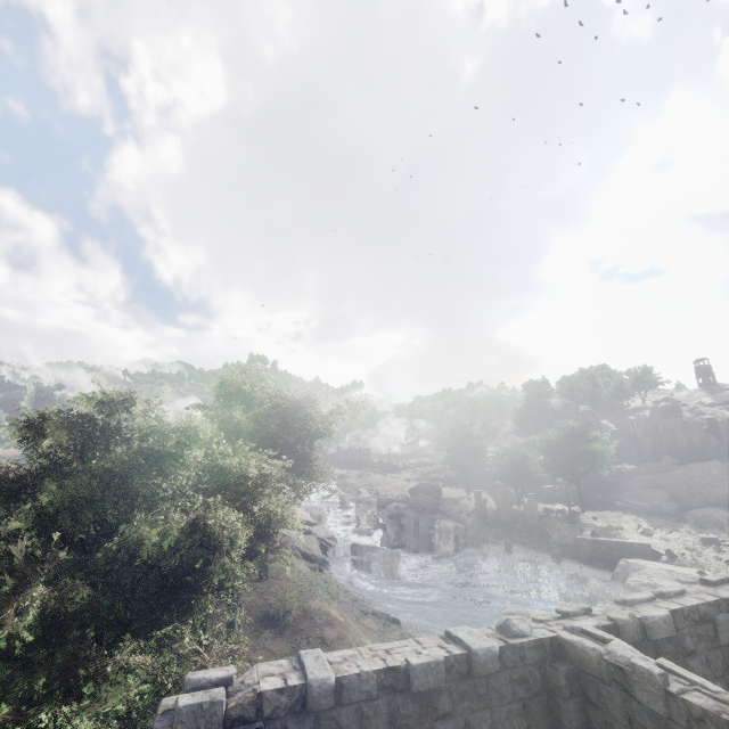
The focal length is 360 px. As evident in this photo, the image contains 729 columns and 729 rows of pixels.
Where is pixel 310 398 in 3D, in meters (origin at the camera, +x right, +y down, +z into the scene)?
(-3.15, 1.96, 21.22)

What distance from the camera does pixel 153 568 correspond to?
7.74 meters

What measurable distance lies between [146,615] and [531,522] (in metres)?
44.1

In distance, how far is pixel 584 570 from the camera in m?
34.8

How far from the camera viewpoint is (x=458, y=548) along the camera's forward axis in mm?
44875

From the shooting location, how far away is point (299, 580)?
2177 centimetres

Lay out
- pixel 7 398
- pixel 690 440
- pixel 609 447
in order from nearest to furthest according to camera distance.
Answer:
pixel 609 447 → pixel 690 440 → pixel 7 398

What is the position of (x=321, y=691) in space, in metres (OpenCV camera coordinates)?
(-0.55, 4.22, 4.70)

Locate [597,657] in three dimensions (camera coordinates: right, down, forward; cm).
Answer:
(340, 428, 532)

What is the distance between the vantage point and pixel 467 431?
221 ft

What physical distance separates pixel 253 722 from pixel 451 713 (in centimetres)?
276

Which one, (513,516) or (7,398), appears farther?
(7,398)

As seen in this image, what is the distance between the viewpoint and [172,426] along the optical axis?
796 cm

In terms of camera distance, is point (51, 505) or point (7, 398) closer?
point (51, 505)

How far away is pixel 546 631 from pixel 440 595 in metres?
32.4

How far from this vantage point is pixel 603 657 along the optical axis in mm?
5258

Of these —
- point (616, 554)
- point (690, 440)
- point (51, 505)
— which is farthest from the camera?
point (690, 440)

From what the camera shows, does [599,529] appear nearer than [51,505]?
No

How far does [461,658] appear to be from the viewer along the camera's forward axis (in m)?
5.42

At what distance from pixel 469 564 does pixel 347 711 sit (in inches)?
1656

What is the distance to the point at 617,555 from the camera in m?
34.8

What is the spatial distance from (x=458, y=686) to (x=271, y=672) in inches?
106

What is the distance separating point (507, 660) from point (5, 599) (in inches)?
316
